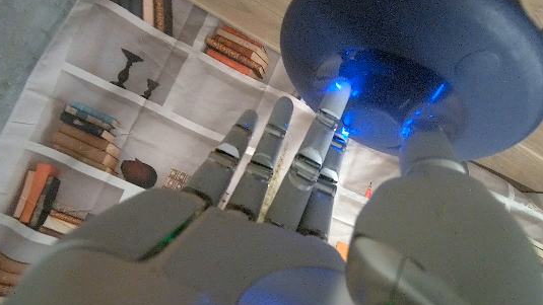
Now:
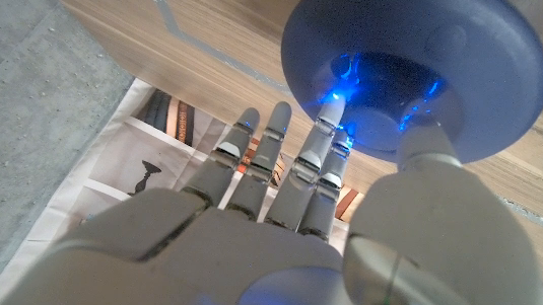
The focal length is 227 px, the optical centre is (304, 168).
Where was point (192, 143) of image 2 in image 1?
[172, 32]
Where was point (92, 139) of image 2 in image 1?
[61, 20]
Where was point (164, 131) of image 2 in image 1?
[141, 15]
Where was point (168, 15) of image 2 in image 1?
out of view
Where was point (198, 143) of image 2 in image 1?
[179, 33]
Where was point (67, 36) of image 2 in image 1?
out of view
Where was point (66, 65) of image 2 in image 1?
out of view
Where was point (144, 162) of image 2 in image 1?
[124, 50]
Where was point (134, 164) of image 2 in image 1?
[113, 51]
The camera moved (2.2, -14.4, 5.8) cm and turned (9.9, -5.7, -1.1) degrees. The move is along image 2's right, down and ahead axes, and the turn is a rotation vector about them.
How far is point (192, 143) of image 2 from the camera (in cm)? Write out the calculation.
Match in image 1: (172, 32)
Lens distortion: small, but non-square pixels can throw off triangulation
Depth by eye ≈ 53.8 cm
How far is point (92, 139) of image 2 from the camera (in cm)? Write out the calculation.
Match in image 1: (61, 20)
Lens distortion: small, but non-square pixels can throw off triangulation
Depth by eye ≈ 50.2 cm
